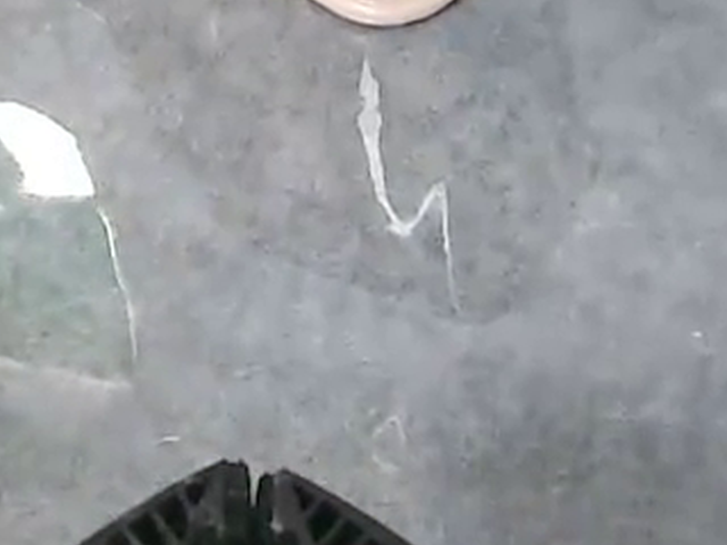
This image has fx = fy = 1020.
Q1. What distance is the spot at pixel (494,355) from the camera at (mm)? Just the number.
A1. 190

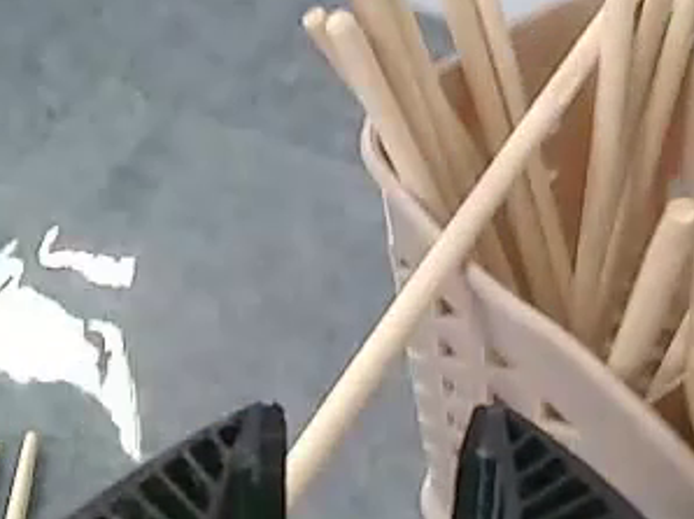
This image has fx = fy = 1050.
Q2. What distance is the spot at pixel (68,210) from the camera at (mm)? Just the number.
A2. 417

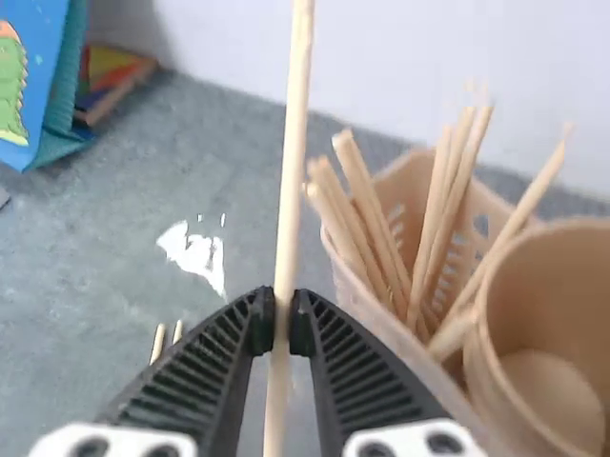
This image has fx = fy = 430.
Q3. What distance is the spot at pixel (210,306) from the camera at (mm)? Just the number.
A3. 362

